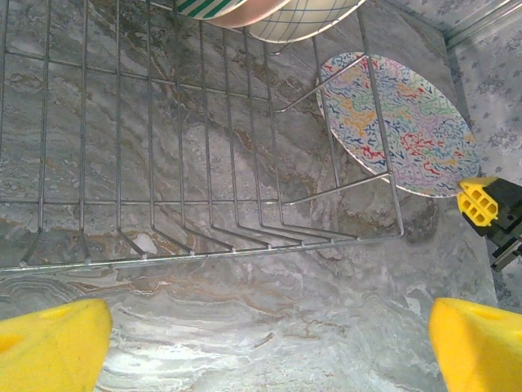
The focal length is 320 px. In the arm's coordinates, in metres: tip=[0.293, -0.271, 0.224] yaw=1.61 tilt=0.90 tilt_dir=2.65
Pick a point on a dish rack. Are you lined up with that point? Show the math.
Dish rack: at (253, 240)
Going straight down, the gripper lands at: (135, 300)
Offset right in the image ≈ 0.099 m
Offset up in the image ≈ 0.054 m
Image right, in the arm's axes = (cos(yaw), sin(yaw)) = (cos(1.61), sin(1.61)) = (-0.039, 0.999)
Image up, in the arm's axes = (-sin(yaw), cos(yaw)) = (-0.999, -0.039)
Move = offset right × image right + offset up × image up = 0.099 × (-0.039, 0.999) + 0.054 × (-0.999, -0.039) = (-0.058, 0.097) m
Target = tip + move = (0.293, -0.271) + (-0.058, 0.097) = (0.235, -0.174) m
Distance to move = √((-0.058)² + 0.097²) = 0.113 m
Lined up (within 0.02 m)? 0.113 ≥ 0.02, so no
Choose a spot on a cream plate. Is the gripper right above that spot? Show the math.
Cream plate: at (302, 20)
Going straight down, the gripper lands at: (135, 300)
Offset right in the image ≈ 0.106 m
Offset up in the image ≈ 0.258 m
Image right, in the arm's axes = (cos(yaw), sin(yaw)) = (cos(1.61), sin(1.61)) = (-0.039, 0.999)
Image up, in the arm's axes = (-sin(yaw), cos(yaw)) = (-0.999, -0.039)
Move = offset right × image right + offset up × image up = 0.106 × (-0.039, 0.999) + 0.258 × (-0.999, -0.039) = (-0.262, 0.096) m
Target = tip + move = (0.293, -0.271) + (-0.262, 0.096) = (0.031, -0.175) m
Distance to move = √((-0.262)² + 0.096²) = 0.279 m
Lined up (within 0.02 m)? 0.279 ≥ 0.02, so no
